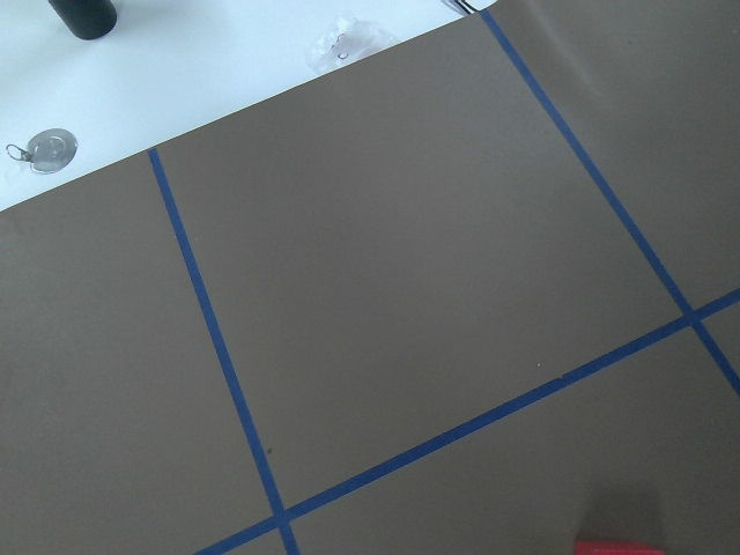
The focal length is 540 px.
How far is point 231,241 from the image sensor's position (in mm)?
542

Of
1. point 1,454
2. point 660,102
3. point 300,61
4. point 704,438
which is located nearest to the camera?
point 704,438

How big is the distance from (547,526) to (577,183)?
0.321 meters

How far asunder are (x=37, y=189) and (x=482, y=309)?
22.68 inches

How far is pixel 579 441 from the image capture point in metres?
0.462

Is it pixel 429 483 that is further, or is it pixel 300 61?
pixel 300 61

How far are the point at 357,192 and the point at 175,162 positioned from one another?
0.202m

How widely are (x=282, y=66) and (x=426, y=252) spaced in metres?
0.367

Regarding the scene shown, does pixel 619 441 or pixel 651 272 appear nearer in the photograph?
pixel 619 441

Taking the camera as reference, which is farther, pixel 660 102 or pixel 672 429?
pixel 660 102

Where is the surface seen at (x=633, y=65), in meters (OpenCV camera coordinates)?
(0.283, -0.231, 0.577)

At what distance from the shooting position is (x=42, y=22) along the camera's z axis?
2.532ft

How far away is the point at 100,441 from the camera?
1.598 feet

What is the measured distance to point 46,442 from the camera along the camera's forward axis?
0.489 metres

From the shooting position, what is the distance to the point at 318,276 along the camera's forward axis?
20.64 inches

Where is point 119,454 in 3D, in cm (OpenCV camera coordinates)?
(-22.5, 15.8, 48.2)

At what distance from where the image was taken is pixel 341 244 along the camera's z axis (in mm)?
533

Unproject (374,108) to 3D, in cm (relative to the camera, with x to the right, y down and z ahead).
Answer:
(0.4, -18.6, 58.1)

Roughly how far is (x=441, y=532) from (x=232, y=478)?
0.605ft

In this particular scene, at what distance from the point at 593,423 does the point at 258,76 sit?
58.1cm

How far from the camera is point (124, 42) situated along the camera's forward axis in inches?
29.58

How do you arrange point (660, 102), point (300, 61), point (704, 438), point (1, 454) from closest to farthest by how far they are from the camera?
point (704, 438)
point (1, 454)
point (660, 102)
point (300, 61)

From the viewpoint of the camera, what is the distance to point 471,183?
545 millimetres
